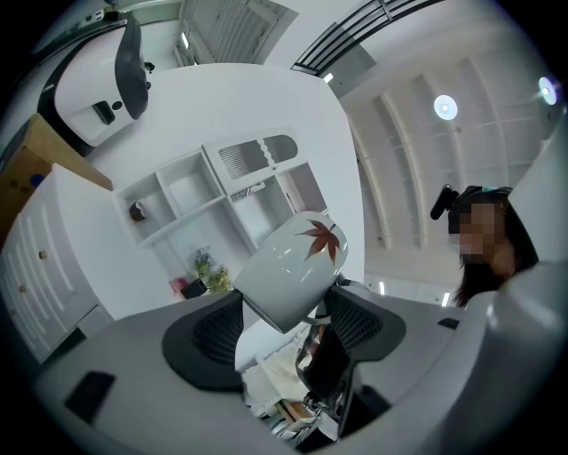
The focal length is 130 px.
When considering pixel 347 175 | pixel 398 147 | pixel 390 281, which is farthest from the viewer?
pixel 390 281

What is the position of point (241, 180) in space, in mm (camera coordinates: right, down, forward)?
(-235, -246, 692)

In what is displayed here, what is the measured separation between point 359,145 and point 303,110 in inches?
152.23

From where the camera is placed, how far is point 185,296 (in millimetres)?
612

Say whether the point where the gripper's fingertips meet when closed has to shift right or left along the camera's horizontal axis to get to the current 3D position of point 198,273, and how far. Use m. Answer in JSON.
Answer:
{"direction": "left", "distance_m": 0.520}

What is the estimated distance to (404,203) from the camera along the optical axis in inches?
151.05

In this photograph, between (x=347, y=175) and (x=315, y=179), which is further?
(x=347, y=175)

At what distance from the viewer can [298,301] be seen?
84 millimetres

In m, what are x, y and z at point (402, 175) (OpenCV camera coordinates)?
(3.939, -1.690, 3.480)

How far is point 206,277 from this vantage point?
29.63 inches

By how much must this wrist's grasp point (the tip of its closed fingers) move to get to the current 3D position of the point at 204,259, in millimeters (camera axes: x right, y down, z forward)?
(-488, 150, 609)

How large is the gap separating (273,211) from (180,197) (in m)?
0.679

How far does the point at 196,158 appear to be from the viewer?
2.028 feet

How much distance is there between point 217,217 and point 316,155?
4.007 feet

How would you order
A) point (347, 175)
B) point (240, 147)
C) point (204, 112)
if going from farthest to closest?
point (347, 175)
point (204, 112)
point (240, 147)

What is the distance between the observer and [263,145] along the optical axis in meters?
0.760

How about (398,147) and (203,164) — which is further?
(398,147)

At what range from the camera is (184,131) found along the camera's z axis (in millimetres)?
721

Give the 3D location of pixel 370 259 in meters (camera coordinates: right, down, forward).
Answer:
(4.101, 1.591, 5.690)

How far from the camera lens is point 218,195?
734mm

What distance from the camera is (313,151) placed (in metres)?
1.377

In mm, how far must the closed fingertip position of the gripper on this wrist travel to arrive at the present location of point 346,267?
1760

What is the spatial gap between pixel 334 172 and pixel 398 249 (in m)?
5.497

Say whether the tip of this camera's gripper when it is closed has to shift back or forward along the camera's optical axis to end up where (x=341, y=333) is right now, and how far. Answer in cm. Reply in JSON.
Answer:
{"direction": "back", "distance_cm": 4.0}

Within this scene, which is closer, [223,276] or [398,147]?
[223,276]

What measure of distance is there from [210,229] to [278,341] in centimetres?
119.7

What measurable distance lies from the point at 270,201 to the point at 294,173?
13.37 inches
